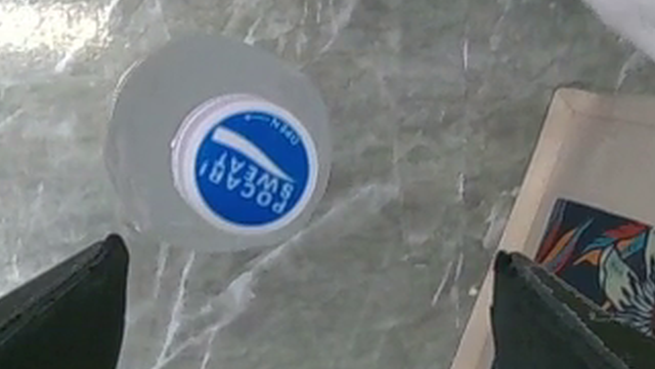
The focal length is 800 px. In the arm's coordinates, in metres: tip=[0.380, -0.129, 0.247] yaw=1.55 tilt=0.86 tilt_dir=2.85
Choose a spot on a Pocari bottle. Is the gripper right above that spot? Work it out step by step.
Pocari bottle: pixel (217, 132)
Spot straight below the gripper: (280, 244)
Error right in the image ≈ -0.013 m
Error up in the image ≈ 0.024 m
Image right, in the arm's axes = (cos(yaw), sin(yaw)) = (cos(1.55), sin(1.55)) = (0.021, 1.000)
Image up, in the arm's axes = (-sin(yaw), cos(yaw)) = (-1.000, 0.021)
Move = error right × image right + error up × image up = -0.013 × (0.021, 1.000) + 0.024 × (-1.000, 0.021) = (-0.024, -0.012) m
Goal = tip + move = (0.380, -0.129) + (-0.024, -0.012) = (0.356, -0.141) m
Distance to move = √((-0.024)² + (-0.012)²) = 0.027 m
Lined up (within 0.02 m)? 0.027 ≥ 0.02, so no
